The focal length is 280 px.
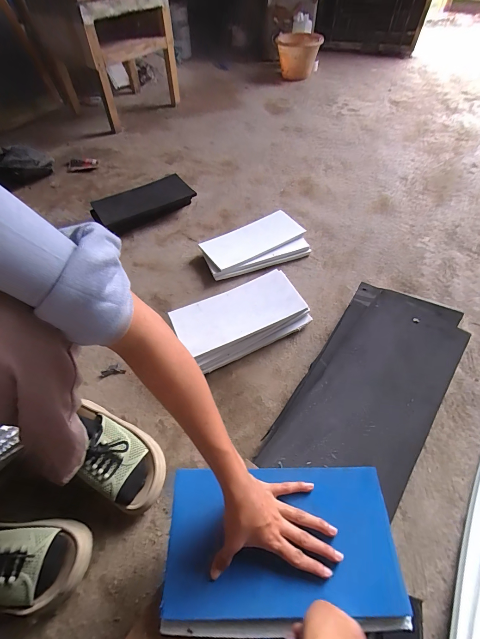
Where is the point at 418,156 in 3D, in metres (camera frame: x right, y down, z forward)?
(0.702, -0.642, 1.109)

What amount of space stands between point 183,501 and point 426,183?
4.002 feet

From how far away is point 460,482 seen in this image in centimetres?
48.0

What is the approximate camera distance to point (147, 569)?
41.5cm

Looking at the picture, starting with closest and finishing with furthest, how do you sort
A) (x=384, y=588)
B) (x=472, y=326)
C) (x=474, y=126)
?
(x=384, y=588), (x=472, y=326), (x=474, y=126)

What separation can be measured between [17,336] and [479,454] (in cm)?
70.0

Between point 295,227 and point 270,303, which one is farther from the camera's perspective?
point 295,227

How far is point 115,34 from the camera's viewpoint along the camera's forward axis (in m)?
1.043

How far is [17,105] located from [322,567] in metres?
1.772

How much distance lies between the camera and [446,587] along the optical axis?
1.320 feet

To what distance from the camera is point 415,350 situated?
1.795ft

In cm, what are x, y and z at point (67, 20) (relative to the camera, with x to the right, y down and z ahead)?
(-60.5, -104.8, 98.5)

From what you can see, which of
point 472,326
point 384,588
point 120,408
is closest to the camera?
point 384,588

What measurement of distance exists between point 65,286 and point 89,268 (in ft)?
0.068

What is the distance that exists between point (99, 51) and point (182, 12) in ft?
3.382

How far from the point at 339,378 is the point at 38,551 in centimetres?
51.8

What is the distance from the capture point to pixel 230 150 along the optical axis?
3.799 feet

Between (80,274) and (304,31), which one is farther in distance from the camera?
(304,31)

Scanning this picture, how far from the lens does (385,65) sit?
1812mm

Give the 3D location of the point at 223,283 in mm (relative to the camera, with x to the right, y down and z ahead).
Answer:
(-43, -95, 734)

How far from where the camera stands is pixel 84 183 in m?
1.042

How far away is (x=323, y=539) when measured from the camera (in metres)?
0.350
